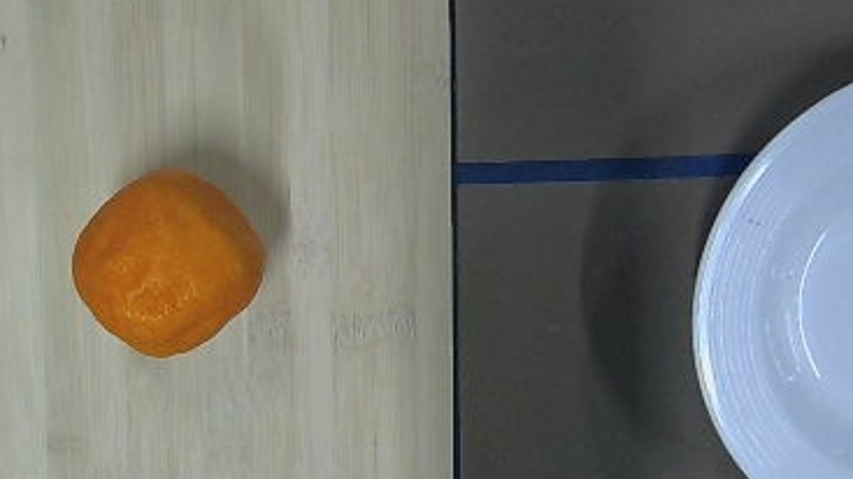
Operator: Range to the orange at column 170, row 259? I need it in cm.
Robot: Looks like 42 cm.
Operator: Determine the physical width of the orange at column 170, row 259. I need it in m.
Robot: 0.07 m or so.
